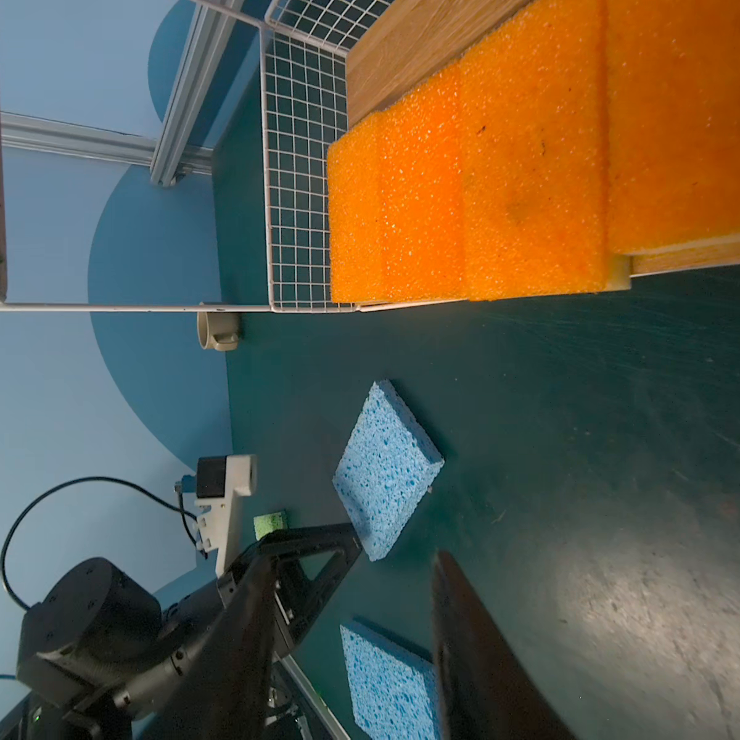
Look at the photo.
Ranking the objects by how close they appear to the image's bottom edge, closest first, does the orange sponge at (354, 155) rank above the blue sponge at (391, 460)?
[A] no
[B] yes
A
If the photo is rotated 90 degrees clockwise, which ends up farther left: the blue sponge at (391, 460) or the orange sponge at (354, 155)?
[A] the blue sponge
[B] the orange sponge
A
